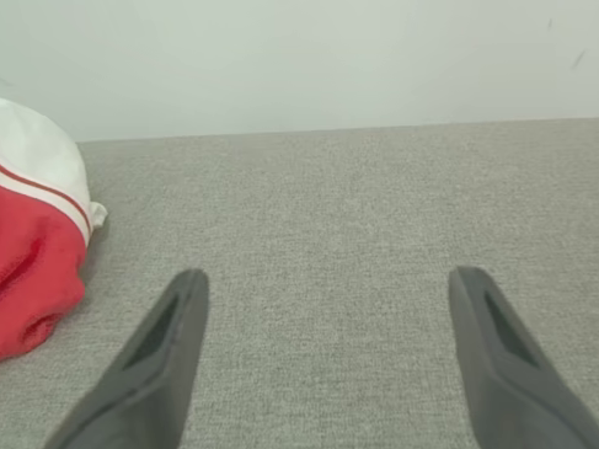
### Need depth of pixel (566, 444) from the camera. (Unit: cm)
Maybe 7.2 centimeters.

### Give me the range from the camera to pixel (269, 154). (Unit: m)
The depth is 0.400 meters.

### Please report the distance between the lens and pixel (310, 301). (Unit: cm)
Around 26.2 centimeters.

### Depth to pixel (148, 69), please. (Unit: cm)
About 61.9 centimeters.

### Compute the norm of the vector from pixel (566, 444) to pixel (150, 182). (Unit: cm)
About 33.5 centimeters.

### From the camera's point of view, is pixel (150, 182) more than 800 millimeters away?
no

